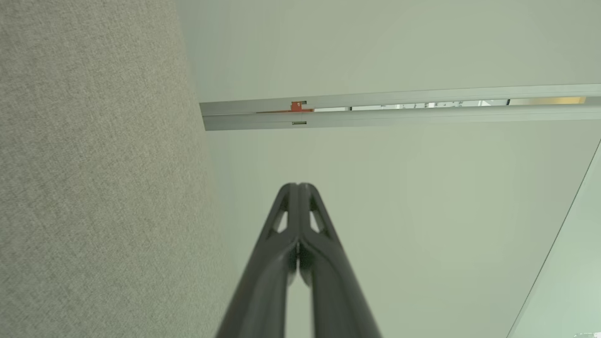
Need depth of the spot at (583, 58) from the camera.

66.0 cm

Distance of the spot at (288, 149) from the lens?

78.5 cm

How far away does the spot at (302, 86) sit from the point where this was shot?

70.9 cm

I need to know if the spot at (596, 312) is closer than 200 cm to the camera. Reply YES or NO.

YES

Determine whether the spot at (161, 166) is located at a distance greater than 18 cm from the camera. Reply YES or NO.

YES

